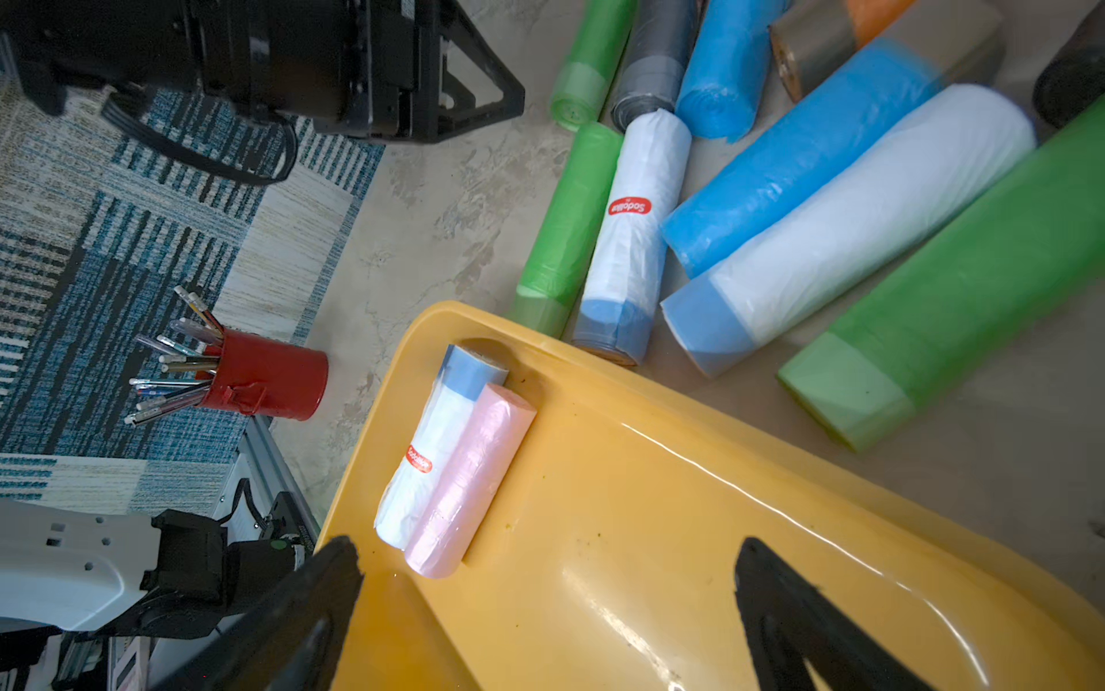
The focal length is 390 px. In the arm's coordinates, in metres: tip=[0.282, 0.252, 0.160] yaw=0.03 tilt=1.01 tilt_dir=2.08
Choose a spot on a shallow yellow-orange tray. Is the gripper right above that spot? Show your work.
Shallow yellow-orange tray: pixel (589, 593)
Where the gripper would land: (709, 537)
Error right in the image ≈ -0.075 m
Error up in the image ≈ -0.032 m
Image right, in the arm's axes = (cos(yaw), sin(yaw)) = (cos(0.03), sin(0.03)) = (1.000, 0.030)
Image up, in the arm's axes = (-sin(yaw), cos(yaw)) = (-0.030, 1.000)
Move = error right · image right + error up · image up = -0.075 · (1.000, 0.030) + (-0.032) · (-0.030, 1.000) = (-0.074, -0.034) m
Goal = tip + move = (0.282, 0.252) + (-0.074, -0.034) = (0.208, 0.218) m
Distance to move = √((-0.074)² + (-0.034)²) = 0.081 m
Lined up (within 0.02 m)? 0.081 ≥ 0.02, so no
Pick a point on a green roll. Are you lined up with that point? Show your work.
Green roll: pixel (558, 262)
Where the gripper would land: (709, 537)
Error right in the image ≈ -0.070 m
Error up in the image ≈ 0.165 m
Image right, in the arm's axes = (cos(yaw), sin(yaw)) = (cos(0.03), sin(0.03)) = (1.000, 0.030)
Image up, in the arm's axes = (-sin(yaw), cos(yaw)) = (-0.030, 1.000)
Move = error right · image right + error up · image up = -0.070 · (1.000, 0.030) + 0.165 · (-0.030, 1.000) = (-0.075, 0.163) m
Goal = tip + move = (0.282, 0.252) + (-0.075, 0.163) = (0.207, 0.415) m
Distance to move = √((-0.075)² + 0.163²) = 0.179 m
Lined up (within 0.02 m)? 0.179 ≥ 0.02, so no
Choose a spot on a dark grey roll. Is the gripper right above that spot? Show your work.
Dark grey roll: pixel (658, 53)
Where the gripper would land: (709, 537)
Error right in the image ≈ 0.020 m (as if seen from straight overhead; perspective puts the point's pixel left of the landing spot)
Error up in the image ≈ 0.282 m
Image right, in the arm's axes = (cos(yaw), sin(yaw)) = (cos(0.03), sin(0.03)) = (1.000, 0.030)
Image up, in the arm's axes = (-sin(yaw), cos(yaw)) = (-0.030, 1.000)
Move = error right · image right + error up · image up = 0.020 · (1.000, 0.030) + 0.282 · (-0.030, 1.000) = (0.012, 0.283) m
Goal = tip + move = (0.282, 0.252) + (0.012, 0.283) = (0.294, 0.535) m
Distance to move = √(0.012² + 0.283²) = 0.283 m
Lined up (within 0.02 m)? 0.283 ≥ 0.02, so no
